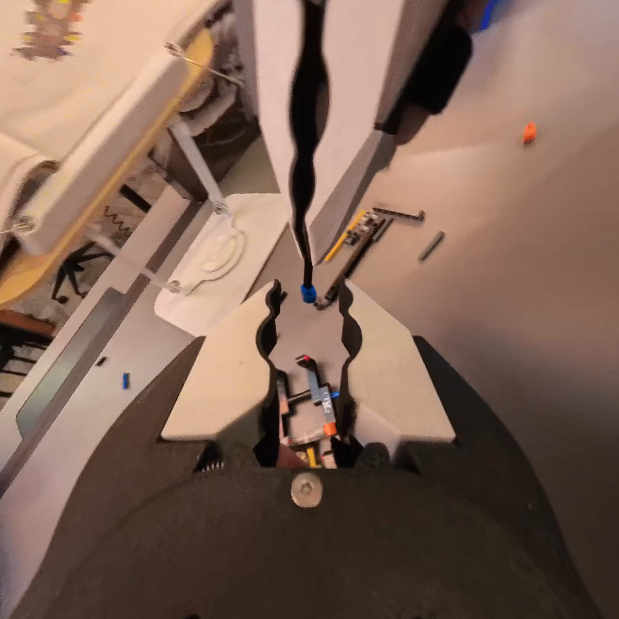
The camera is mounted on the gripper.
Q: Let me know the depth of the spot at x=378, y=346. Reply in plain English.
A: The spot at x=378, y=346 sits 0.088 metres from the camera.
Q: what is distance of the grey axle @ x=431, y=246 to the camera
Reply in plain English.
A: The distance between the lens and the grey axle @ x=431, y=246 is 0.231 metres.
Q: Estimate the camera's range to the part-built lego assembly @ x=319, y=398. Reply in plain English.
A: Seen from the camera, the part-built lego assembly @ x=319, y=398 lies at a depth of 0.210 metres.
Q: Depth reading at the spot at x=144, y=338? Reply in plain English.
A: The spot at x=144, y=338 sits 0.368 metres from the camera.
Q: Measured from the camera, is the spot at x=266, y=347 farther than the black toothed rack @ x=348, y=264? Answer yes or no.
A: no
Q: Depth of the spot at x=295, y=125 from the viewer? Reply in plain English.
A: Along the camera's viewing axis, the spot at x=295, y=125 is 0.107 metres out.
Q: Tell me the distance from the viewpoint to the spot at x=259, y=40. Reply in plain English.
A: The distance from the camera to the spot at x=259, y=40 is 0.101 metres.
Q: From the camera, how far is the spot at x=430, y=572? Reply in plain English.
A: The depth of the spot at x=430, y=572 is 0.040 metres.
